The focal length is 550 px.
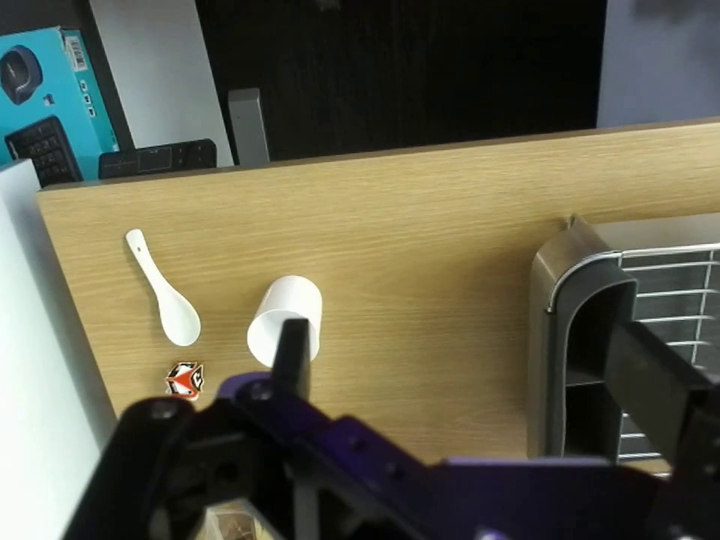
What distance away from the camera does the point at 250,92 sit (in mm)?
1268

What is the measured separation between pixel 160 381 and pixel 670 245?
0.57 m

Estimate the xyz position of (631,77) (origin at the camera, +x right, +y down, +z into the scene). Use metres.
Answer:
(0.548, -0.389, 1.116)

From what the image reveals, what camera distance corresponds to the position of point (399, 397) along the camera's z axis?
2.233 feet

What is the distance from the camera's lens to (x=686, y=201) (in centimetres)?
56.3

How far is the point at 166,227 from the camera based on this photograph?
584mm

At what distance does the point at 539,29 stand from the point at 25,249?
111.5 centimetres

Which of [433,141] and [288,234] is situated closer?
[288,234]

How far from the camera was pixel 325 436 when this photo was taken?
0.307 ft

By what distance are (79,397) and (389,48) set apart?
38.14 inches

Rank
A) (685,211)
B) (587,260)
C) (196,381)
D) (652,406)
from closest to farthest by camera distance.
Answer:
(652,406) → (587,260) → (685,211) → (196,381)

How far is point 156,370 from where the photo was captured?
66.4cm

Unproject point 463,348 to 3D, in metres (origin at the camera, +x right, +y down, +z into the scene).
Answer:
(0.122, 0.092, 0.645)

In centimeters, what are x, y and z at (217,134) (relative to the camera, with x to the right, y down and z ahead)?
(-31.7, -30.2, 123.0)

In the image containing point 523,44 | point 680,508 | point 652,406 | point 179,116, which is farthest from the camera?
point 523,44

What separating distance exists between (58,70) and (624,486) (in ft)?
2.50

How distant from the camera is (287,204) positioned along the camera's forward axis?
570mm

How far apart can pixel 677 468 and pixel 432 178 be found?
19.15 inches

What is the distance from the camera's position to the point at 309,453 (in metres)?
0.09

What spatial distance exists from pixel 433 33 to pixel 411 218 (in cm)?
83.8

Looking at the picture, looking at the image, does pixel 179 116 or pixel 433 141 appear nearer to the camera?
pixel 179 116

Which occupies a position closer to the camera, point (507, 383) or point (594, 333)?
point (594, 333)

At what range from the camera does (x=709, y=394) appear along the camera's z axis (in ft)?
0.39
